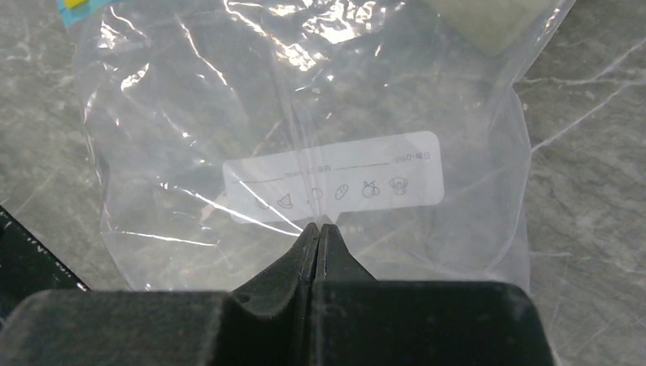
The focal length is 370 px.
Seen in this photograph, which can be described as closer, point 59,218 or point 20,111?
point 59,218

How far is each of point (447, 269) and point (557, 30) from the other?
0.747 ft

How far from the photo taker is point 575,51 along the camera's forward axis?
11.90 inches

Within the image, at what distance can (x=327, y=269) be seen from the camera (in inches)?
3.68

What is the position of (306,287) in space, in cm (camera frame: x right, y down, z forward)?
(-0.4, 2.5, 8.6)

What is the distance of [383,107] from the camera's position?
31.4 cm

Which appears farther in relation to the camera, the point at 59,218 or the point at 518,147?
the point at 59,218

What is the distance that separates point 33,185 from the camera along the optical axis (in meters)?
0.340

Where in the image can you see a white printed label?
[330,178]

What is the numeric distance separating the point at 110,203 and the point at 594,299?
0.402 metres

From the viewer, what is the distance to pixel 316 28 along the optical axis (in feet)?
1.062

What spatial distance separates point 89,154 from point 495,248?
1.188ft

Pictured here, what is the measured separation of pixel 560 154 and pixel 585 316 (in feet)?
0.421

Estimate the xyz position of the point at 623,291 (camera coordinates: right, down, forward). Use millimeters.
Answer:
(231, 83, 266)

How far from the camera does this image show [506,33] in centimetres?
27.0

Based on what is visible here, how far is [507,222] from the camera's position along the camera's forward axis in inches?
11.17

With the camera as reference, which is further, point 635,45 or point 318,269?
point 635,45

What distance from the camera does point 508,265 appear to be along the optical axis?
27.9cm
